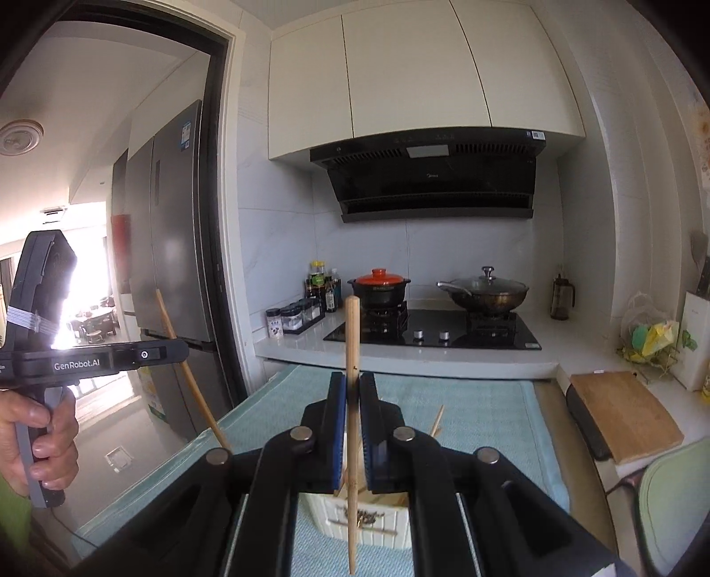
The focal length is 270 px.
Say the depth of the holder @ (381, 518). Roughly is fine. ~255 millimeters
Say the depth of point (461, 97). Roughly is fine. ~683 millimeters
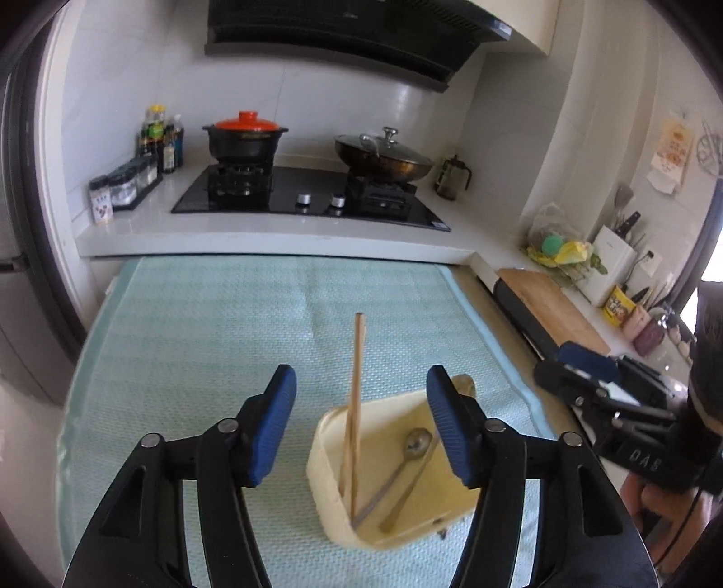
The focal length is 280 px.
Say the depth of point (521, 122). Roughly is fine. ~715 millimeters
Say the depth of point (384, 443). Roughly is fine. ~318 millimeters
